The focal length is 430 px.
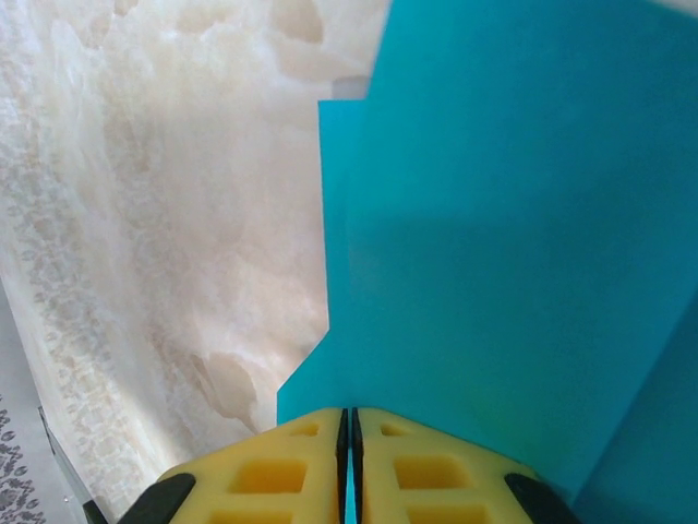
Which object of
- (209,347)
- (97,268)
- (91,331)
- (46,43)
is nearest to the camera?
(209,347)

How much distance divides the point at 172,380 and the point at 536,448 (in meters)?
0.15

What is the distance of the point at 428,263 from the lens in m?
0.07

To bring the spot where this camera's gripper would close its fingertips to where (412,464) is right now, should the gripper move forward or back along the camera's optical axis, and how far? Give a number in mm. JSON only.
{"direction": "back", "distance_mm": 23}

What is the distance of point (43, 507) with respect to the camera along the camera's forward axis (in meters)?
0.63

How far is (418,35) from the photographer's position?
61 mm

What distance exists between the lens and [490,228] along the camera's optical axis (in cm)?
6.1

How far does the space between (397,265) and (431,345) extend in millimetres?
15

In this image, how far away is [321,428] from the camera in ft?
0.26

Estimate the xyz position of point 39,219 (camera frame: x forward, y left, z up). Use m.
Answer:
(0.271, 0.198, 0.030)

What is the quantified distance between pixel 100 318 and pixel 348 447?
0.644ft

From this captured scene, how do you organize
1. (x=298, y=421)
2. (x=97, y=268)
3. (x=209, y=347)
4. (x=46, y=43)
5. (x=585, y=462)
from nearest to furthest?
(x=585, y=462) → (x=298, y=421) → (x=209, y=347) → (x=46, y=43) → (x=97, y=268)

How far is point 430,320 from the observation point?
0.07 metres

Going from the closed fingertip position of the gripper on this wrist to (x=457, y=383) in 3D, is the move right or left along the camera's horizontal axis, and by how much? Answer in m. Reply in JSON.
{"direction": "right", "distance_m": 0.017}

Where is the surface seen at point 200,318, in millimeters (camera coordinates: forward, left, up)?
(139, 48, -17)

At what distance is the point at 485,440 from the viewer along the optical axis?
0.07 m

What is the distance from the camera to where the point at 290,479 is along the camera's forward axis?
0.07 meters

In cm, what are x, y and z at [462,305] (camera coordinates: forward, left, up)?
(6.7, -1.8, -0.6)

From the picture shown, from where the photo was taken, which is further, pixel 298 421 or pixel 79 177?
pixel 79 177

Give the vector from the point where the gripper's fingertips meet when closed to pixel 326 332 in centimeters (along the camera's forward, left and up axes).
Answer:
(0.1, 0.6, 2.1)

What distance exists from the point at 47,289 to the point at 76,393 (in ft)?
0.30

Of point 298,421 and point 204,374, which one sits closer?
point 298,421

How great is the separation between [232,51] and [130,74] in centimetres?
5.6

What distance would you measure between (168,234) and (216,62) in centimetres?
6.2

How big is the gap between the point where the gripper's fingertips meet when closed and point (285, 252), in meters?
0.04

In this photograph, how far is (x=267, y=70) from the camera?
85 mm

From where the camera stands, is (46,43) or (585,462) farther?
(46,43)
